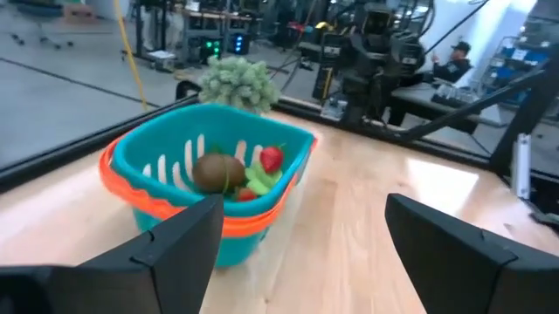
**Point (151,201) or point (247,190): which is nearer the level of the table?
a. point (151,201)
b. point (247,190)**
b

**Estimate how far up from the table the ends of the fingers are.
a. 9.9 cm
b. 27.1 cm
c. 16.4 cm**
c

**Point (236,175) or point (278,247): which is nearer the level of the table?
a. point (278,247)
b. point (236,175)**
a

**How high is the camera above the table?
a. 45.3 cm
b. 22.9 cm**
b

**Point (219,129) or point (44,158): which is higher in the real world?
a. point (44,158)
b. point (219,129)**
b

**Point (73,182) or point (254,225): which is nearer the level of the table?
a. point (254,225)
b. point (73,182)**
b

